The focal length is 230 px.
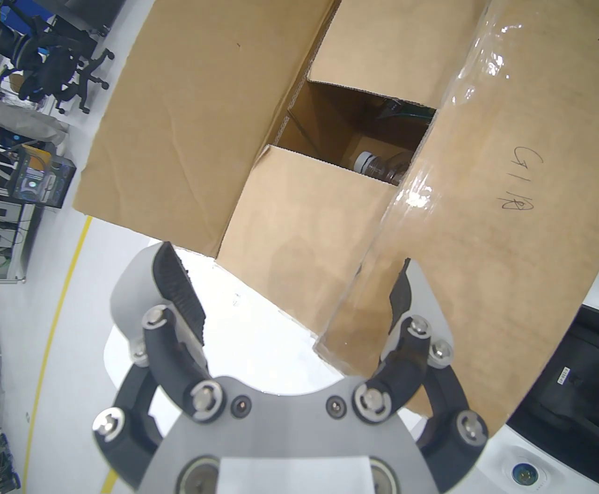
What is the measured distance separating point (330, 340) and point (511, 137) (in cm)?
17.0

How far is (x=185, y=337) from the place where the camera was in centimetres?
8.1

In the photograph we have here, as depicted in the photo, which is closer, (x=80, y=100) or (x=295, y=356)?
(x=295, y=356)

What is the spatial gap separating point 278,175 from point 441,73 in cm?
13.8

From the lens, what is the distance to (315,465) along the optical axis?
0.047 metres

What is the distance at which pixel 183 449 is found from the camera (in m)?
0.050

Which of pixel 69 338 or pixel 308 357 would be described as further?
pixel 69 338

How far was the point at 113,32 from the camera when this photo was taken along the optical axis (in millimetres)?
2001

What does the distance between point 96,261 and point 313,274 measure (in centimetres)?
220.9

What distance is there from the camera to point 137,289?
8.5 cm

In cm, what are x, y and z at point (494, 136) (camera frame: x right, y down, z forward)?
(12.0, -6.6, 12.3)

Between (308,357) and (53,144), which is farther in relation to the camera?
(53,144)

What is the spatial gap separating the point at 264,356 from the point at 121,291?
329 millimetres

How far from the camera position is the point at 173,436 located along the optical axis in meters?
0.052

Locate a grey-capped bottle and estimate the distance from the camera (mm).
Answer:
(369,164), 276 mm

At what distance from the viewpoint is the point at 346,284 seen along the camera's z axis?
164mm

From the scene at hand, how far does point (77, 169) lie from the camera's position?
2.001 metres

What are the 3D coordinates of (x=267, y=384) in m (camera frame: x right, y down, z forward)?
(-0.039, 0.224, 0.363)
